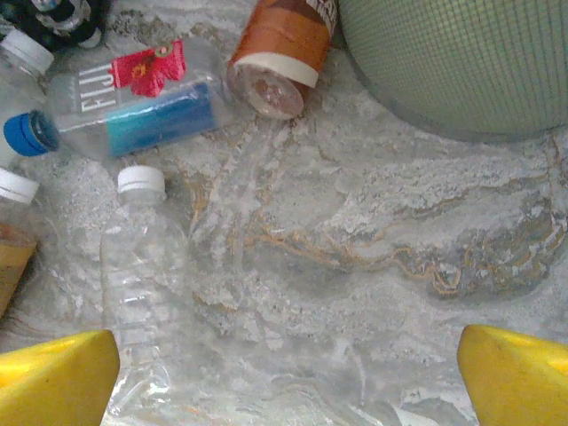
1. To help someone find the orange-brown bottle at (x=279, y=57), should I tell them to look left of the white cap at (x=137, y=177) in the image?
No.
2. Which way would a fan aimed from the white cap at (x=137, y=177) at the orange-brown bottle at (x=279, y=57) push the air, right or left as seen by the camera?
Right.
